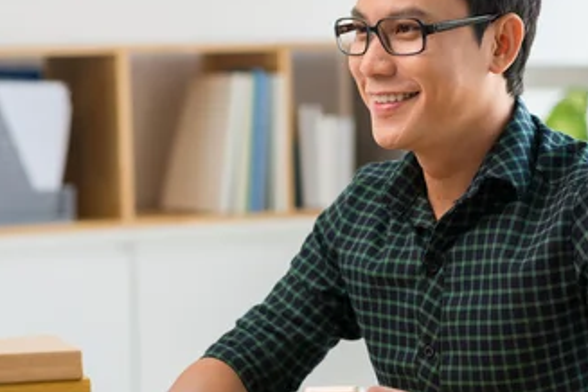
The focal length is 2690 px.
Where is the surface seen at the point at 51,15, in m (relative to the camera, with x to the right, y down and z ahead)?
(-0.54, -0.40, 5.97)

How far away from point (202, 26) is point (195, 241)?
51 cm

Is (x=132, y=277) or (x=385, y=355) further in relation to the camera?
(x=132, y=277)

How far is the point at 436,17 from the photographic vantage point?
311 cm

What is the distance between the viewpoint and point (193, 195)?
633 cm

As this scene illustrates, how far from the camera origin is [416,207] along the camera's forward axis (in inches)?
128

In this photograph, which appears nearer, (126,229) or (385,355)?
(385,355)

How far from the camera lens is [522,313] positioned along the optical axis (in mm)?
3050

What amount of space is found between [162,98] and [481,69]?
11.3 ft

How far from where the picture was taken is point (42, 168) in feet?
19.7

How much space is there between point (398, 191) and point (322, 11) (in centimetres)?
316

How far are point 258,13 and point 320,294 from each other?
2990 millimetres

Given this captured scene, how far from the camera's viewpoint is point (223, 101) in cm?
624

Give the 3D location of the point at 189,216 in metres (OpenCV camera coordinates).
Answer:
(-0.24, 0.05, 6.26)

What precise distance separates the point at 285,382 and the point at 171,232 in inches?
108

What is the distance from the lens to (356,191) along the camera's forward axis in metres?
3.42

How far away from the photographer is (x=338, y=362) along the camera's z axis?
20.8 feet

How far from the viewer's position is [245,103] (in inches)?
246

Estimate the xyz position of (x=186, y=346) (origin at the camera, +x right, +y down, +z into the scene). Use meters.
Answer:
(-0.24, 0.34, 6.11)

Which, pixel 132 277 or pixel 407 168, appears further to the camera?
pixel 132 277

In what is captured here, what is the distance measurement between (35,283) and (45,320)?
85mm
